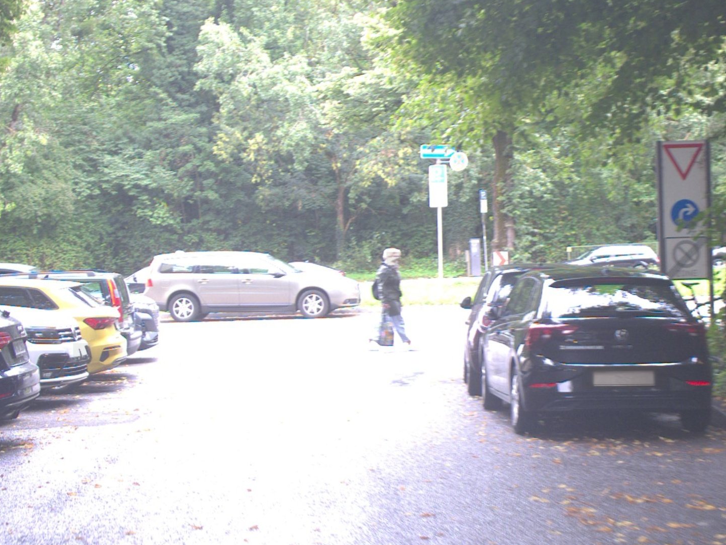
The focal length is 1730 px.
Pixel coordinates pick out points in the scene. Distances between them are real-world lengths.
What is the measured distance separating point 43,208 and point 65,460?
195ft

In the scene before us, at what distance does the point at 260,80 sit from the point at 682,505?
60.3 metres

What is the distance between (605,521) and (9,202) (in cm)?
6268

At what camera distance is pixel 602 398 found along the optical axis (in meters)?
14.4

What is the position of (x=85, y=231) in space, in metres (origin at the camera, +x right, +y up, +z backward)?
(-11.94, 1.73, -74.45)

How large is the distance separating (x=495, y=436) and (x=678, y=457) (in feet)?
6.84

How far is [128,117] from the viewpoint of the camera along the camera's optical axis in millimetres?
77937

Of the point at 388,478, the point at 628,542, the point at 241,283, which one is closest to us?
the point at 628,542

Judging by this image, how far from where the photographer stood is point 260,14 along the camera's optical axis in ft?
249

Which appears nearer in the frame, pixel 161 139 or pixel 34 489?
pixel 34 489

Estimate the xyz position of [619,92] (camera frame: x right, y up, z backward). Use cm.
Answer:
(368, 256, -2484)

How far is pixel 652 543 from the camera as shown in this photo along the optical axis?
893cm

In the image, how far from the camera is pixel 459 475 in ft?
39.1

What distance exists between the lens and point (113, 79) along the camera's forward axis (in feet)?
262

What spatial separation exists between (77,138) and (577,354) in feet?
201

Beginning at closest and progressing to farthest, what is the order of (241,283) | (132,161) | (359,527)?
(359,527), (241,283), (132,161)

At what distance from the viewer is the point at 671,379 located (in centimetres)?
1436

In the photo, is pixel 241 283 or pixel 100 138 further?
pixel 100 138

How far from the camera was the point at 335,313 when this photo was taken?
3737 centimetres

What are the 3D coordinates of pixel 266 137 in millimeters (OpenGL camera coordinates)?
(-4349, 6045, -77881)

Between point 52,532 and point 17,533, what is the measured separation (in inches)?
7.9

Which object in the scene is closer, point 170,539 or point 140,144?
point 170,539

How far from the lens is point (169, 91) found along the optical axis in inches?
3069
